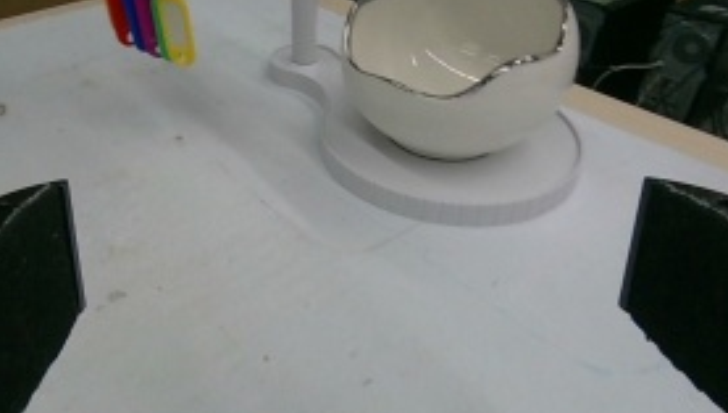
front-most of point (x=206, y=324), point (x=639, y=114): point (x=206, y=324)
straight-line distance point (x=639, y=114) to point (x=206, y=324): 37.9 cm
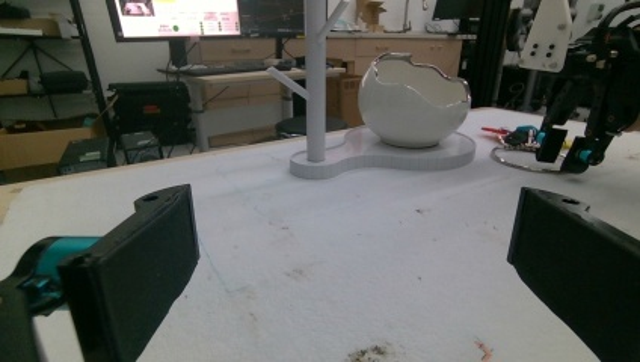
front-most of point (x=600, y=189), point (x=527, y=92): point (x=600, y=189)
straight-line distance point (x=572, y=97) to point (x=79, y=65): 328.2 cm
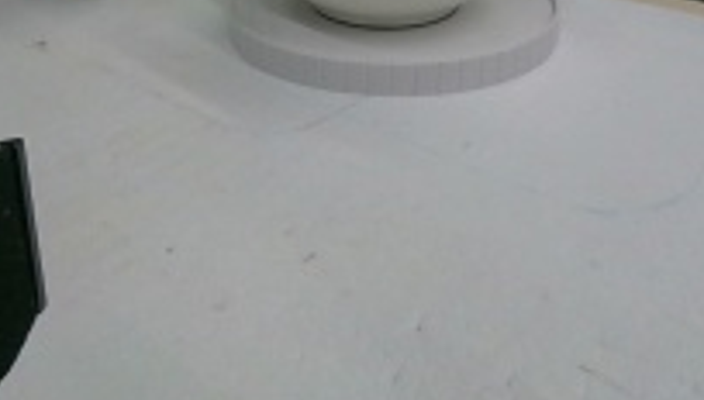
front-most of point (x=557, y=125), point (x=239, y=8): point (x=557, y=125)
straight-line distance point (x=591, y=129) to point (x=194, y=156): 15.3 cm
